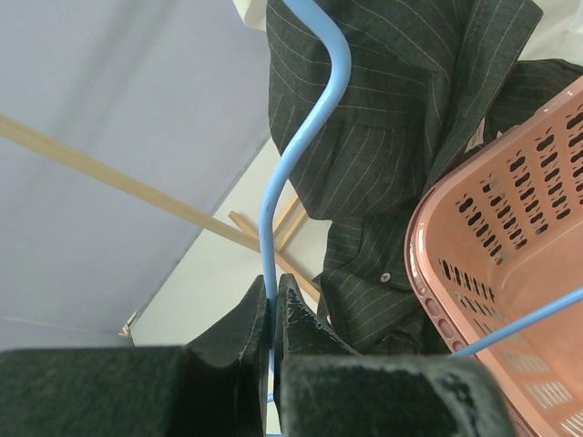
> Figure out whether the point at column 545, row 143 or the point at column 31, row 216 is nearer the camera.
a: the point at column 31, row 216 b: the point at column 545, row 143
b
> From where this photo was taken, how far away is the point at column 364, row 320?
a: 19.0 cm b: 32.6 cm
b
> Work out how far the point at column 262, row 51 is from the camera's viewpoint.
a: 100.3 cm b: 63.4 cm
b
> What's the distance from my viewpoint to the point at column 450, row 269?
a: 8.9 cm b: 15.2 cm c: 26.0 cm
c
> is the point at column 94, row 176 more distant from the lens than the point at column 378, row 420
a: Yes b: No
a
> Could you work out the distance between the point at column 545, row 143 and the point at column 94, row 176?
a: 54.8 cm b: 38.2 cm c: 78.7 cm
b
